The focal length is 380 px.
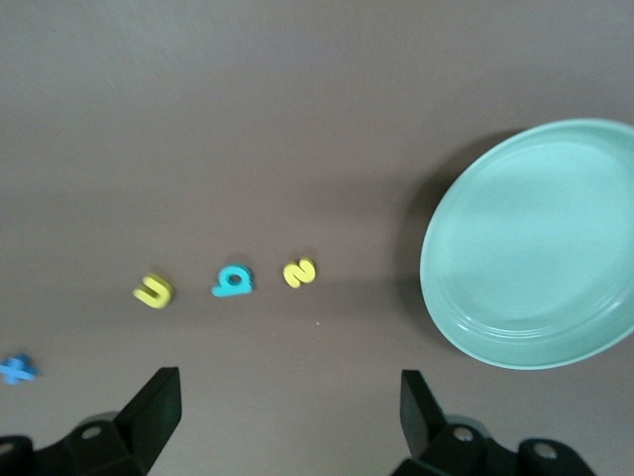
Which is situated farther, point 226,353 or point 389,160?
point 226,353

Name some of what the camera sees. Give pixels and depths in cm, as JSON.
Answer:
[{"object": "green plate", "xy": [535, 243], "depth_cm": 30.4}]

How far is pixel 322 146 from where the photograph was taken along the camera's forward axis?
28.1cm

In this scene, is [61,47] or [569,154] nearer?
[61,47]

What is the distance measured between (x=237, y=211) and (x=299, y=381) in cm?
16.8

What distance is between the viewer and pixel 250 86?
0.267 m

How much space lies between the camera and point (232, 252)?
1.014 feet

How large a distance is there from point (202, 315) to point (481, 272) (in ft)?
0.776

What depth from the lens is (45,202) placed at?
29.5 centimetres

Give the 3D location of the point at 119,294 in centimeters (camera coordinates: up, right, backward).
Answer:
(-4.6, -16.9, -32.2)

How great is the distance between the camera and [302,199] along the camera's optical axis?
0.294m

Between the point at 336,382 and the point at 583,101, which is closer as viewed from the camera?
the point at 583,101

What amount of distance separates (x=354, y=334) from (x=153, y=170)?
21.2 cm

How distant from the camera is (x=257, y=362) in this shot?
13.59 inches

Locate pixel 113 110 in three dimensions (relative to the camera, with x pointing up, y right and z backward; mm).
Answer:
(92, -147, -272)

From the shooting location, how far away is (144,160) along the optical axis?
28.4 cm

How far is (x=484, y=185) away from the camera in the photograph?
287mm

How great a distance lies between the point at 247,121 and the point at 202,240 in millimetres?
100
